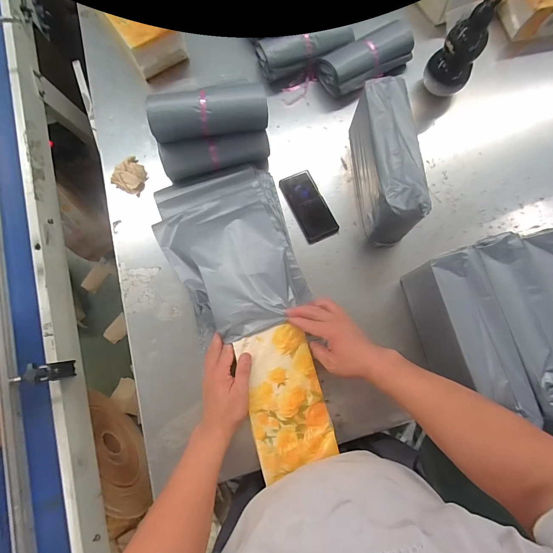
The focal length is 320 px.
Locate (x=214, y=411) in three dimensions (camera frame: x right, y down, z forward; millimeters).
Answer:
(-97, 211, 501)

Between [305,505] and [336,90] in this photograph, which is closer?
[305,505]

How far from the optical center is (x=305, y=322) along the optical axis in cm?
53.4

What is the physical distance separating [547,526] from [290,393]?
34.1 cm

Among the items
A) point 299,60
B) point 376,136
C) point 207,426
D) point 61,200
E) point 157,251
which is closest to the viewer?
point 207,426

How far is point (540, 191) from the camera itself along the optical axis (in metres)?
0.744

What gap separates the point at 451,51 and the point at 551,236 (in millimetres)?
473

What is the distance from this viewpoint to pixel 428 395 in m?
0.430

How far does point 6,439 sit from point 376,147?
960 mm

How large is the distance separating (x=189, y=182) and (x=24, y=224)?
0.481 m

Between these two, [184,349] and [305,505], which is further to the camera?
[184,349]

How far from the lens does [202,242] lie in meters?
0.612

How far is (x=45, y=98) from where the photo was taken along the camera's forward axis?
1.012 meters

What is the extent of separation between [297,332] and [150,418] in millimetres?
331

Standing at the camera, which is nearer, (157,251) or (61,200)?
(157,251)

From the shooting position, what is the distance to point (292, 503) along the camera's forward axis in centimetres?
35.1

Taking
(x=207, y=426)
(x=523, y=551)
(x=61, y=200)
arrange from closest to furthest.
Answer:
(x=523, y=551) < (x=207, y=426) < (x=61, y=200)

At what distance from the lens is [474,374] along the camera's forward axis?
503 millimetres

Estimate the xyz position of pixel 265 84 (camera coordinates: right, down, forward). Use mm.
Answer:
(-27, -487, 799)

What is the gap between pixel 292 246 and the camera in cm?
70.0

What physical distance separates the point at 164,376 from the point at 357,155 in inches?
25.01

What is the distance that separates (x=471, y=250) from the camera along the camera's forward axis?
55.8cm

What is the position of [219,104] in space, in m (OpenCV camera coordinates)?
(-0.111, -0.339, 0.622)
